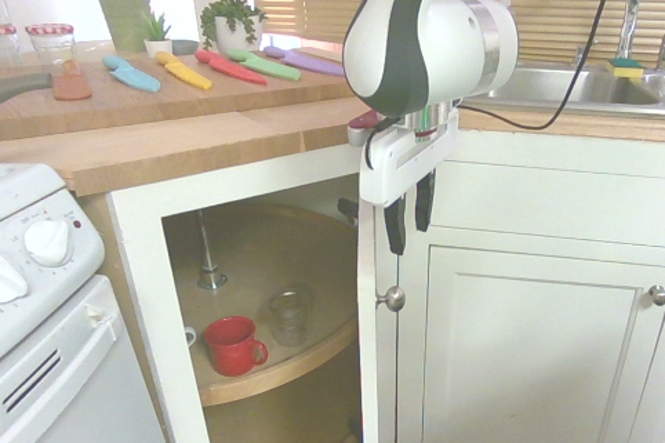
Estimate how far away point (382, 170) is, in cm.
59.4
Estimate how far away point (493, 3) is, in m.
0.513
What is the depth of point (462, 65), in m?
0.490
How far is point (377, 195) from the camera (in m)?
0.607
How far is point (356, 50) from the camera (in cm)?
47.3
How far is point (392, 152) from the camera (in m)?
0.600
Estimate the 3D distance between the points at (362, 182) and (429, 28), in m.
0.206
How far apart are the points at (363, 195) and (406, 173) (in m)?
0.063
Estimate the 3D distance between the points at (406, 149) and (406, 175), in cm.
3.2
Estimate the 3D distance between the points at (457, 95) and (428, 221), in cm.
26.4
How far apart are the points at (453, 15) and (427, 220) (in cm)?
32.4
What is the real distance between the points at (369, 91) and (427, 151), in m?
0.207
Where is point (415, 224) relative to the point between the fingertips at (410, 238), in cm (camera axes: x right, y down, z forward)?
0.8, -2.0, 2.4
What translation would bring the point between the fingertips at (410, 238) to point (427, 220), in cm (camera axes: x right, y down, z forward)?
2.3, -2.5, 1.1
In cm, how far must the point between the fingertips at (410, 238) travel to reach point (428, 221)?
3.7
